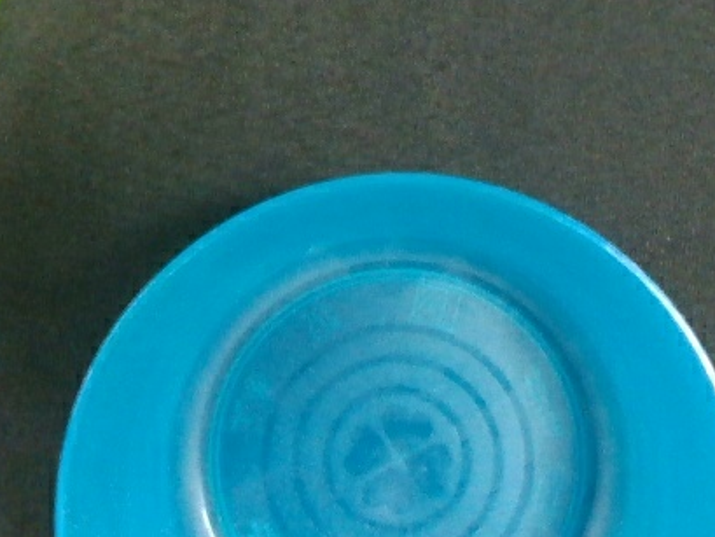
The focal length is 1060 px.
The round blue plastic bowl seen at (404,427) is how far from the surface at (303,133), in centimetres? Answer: Somewhere around 6.8 cm.
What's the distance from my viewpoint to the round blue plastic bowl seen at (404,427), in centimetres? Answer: 23.2 cm, roughly.
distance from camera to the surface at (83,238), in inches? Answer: It's roughly 9.2 in from the lens.
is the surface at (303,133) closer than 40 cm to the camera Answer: Yes
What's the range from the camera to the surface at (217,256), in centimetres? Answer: The surface at (217,256) sits about 19.4 cm away.
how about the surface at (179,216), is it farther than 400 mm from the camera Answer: No
